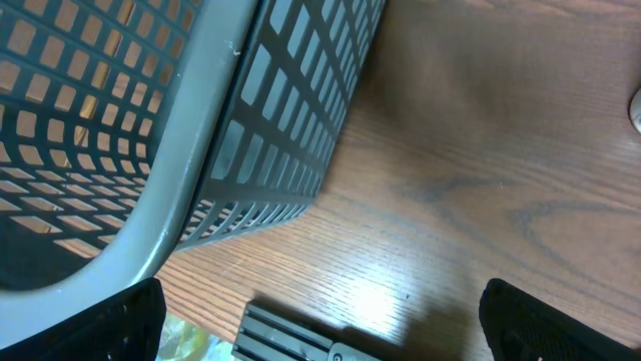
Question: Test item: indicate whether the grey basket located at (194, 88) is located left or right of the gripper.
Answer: My answer: left.

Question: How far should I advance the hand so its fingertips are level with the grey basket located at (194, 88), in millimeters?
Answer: Around 36 millimeters to go.

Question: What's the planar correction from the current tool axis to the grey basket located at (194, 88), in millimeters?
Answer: Move 40 millimeters to the left and 53 millimeters up.

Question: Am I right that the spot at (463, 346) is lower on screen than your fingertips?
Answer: Yes.

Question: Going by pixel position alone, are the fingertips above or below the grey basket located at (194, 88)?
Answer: In the image, the fingertips are below the grey basket located at (194, 88).

